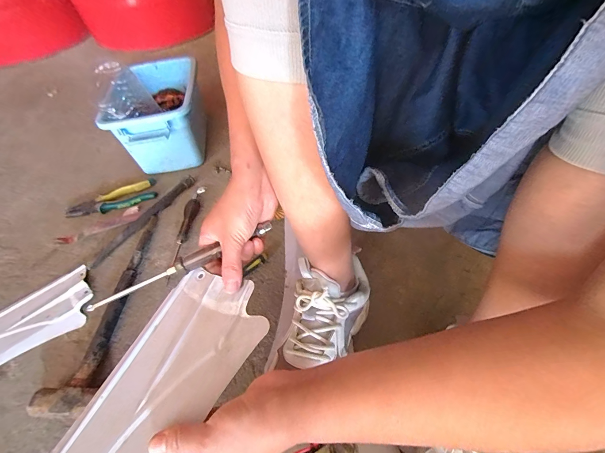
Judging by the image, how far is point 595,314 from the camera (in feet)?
0.525

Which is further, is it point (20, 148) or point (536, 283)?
point (20, 148)

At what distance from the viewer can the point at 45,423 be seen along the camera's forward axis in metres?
0.432

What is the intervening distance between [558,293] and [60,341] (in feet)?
2.200

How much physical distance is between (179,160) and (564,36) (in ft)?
2.252

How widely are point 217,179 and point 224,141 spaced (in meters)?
0.143

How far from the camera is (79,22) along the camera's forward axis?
1.200m

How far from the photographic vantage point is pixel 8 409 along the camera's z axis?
0.443m

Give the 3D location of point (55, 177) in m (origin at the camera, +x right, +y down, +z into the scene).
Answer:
(-0.605, -0.121, 0.744)

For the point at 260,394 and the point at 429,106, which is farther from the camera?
the point at 429,106

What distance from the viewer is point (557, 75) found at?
0.473 feet

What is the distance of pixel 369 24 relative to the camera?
0.204 metres

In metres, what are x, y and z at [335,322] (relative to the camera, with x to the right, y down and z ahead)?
(0.040, 0.117, 0.373)

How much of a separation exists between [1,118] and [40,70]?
1.030ft

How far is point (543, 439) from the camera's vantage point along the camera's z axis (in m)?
0.157

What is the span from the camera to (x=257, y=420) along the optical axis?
8.70 inches

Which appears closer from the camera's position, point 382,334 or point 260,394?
point 260,394

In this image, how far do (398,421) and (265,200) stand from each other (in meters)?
0.232

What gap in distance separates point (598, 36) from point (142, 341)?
1.305 feet

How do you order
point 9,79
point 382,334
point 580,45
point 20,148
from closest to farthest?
point 580,45, point 382,334, point 20,148, point 9,79

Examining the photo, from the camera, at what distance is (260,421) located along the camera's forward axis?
0.221m

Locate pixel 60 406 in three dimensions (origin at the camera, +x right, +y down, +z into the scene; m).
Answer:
(-0.325, 0.242, 0.408)

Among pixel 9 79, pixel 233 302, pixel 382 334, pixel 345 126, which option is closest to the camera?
pixel 345 126
